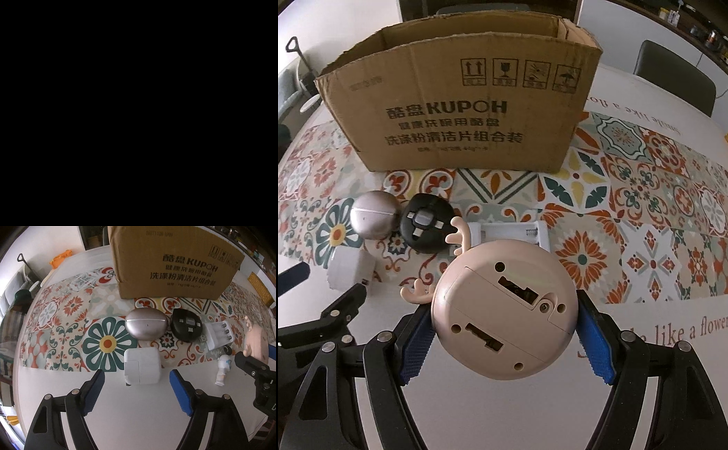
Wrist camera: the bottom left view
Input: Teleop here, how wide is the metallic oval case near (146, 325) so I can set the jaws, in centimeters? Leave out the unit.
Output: 6.2
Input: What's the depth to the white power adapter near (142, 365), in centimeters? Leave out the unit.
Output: 11.8
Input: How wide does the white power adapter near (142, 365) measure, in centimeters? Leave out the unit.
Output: 4.2
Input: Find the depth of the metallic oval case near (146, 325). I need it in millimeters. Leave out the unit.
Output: 137
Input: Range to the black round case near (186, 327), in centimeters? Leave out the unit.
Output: 13.8
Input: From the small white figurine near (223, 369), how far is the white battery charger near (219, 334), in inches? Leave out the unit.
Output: 2.7
